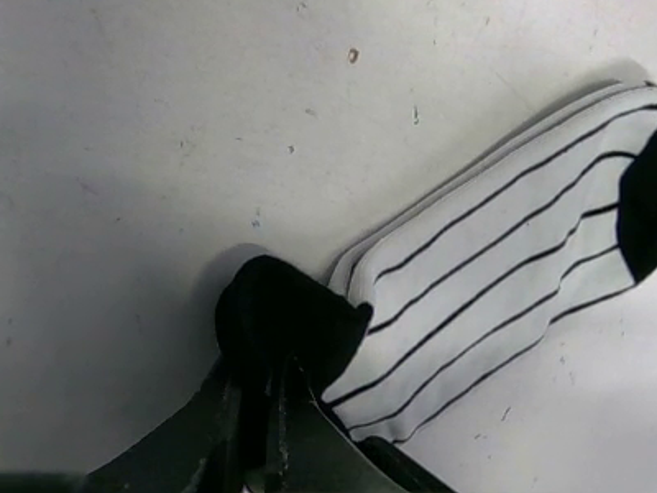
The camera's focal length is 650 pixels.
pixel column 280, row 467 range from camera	81mm
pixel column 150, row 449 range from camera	86mm
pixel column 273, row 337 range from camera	142mm
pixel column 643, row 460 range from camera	405mm
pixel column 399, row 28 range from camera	141mm
